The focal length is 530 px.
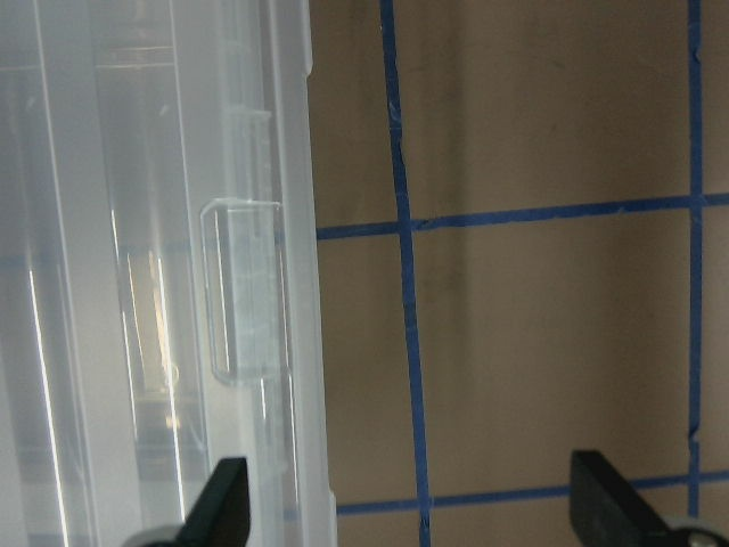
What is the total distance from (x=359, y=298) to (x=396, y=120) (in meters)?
0.14

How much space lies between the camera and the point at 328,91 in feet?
1.35

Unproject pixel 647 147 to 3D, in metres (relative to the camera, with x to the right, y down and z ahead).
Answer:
(0.224, -0.100, 0.421)

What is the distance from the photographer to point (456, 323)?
0.44 meters

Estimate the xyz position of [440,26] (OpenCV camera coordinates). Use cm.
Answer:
(5.6, -18.9, 40.6)

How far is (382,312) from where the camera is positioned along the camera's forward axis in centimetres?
43.8

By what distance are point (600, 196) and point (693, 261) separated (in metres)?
0.10

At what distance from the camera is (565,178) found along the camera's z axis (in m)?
0.42

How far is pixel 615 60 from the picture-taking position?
1.350 feet

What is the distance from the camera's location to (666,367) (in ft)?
1.47

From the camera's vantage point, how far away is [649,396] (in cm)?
45.2

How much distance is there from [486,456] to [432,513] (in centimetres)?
7.0

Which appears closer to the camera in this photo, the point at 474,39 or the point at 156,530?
the point at 474,39

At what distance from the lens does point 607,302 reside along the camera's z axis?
1.443 ft

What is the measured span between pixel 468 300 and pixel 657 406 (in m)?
0.19

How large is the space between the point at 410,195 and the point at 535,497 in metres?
0.28

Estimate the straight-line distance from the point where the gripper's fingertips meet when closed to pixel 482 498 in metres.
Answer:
0.34

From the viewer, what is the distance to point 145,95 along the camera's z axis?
0.40 m

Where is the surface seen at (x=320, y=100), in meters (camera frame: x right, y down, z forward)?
(-0.036, -0.134, 0.412)

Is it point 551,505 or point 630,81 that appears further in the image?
point 551,505

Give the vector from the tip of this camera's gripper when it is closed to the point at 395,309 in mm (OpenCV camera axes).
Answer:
(12, -28, 277)

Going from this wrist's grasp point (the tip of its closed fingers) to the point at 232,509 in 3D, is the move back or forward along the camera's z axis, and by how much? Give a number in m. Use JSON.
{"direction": "back", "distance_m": 0.031}

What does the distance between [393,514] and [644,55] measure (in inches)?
16.94

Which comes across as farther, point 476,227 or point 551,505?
point 551,505

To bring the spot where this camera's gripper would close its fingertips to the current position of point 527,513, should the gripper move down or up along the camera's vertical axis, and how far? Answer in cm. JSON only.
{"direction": "down", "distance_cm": 15.3}
